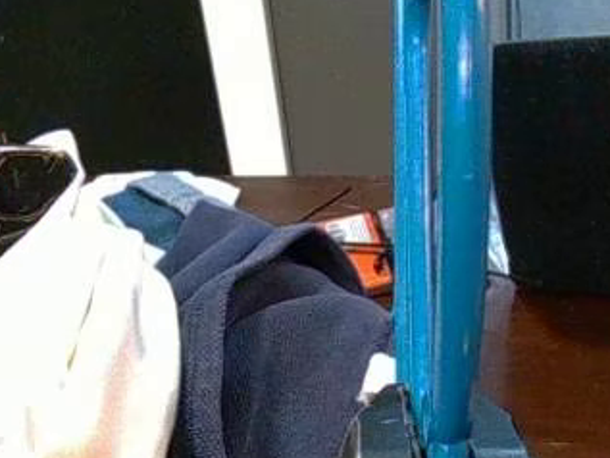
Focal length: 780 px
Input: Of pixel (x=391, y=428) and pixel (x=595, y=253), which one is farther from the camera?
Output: Pixel (x=595, y=253)
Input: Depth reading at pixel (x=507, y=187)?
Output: ~407 millimetres
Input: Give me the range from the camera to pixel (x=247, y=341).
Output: ~248 millimetres
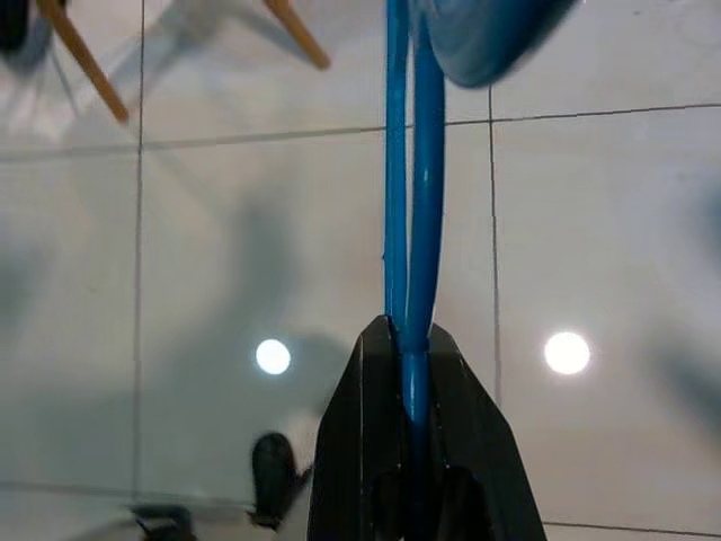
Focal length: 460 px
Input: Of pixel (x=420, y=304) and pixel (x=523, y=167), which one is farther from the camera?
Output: Pixel (x=523, y=167)
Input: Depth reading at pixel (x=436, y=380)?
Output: ~77 millimetres
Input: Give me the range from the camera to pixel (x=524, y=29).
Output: ~53 millimetres
